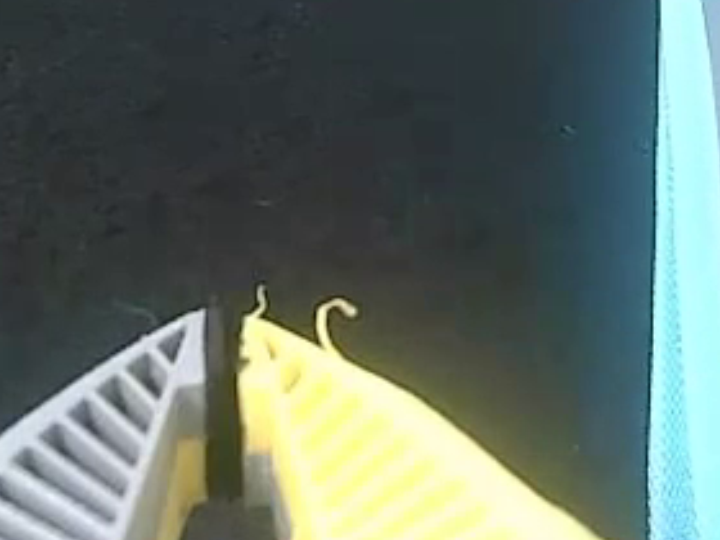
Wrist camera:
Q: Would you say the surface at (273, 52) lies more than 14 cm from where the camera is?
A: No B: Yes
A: B
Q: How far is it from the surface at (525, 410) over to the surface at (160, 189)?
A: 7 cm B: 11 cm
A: B
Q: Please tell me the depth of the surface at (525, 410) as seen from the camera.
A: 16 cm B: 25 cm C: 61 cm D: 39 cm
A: B
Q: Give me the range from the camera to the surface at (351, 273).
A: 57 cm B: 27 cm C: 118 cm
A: B
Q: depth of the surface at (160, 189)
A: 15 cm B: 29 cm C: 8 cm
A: B
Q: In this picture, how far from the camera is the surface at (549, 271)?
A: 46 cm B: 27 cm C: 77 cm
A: B
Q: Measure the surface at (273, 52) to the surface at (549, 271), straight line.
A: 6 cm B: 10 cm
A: B
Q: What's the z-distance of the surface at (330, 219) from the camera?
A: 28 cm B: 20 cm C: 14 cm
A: A
